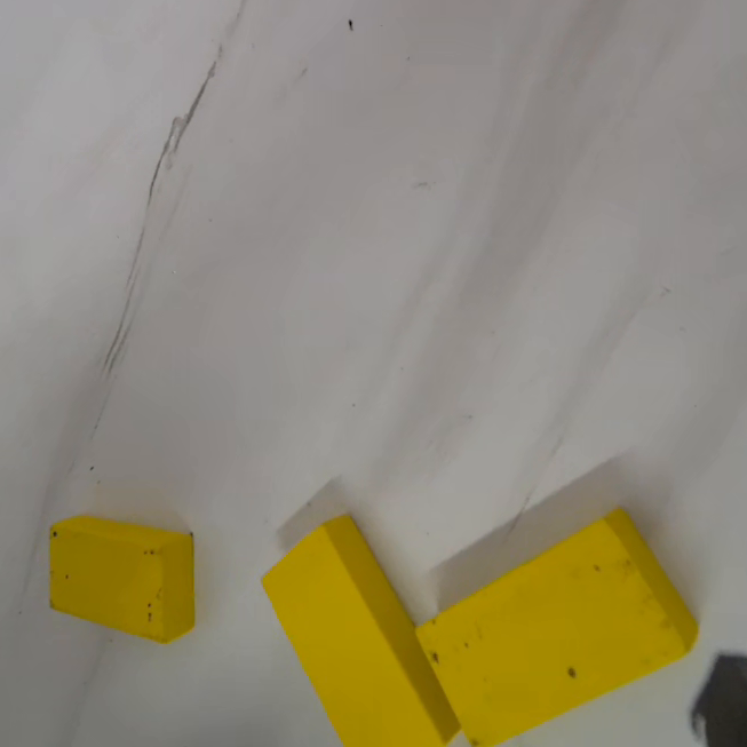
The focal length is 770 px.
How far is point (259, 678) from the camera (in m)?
0.250
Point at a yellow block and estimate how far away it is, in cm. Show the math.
Location: (578, 622)
Endpoints: (450, 700), (665, 574)
Apparent size = sqrt((665 - 450)^2 + (700 - 574)^2) = 249 px
Actual size: about 6.2 cm
Depth = focal length * actual size / apparent size = 770 * 6.2 / 249 = 19.2 cm
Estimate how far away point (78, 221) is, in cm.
31.4
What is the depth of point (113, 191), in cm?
30.3
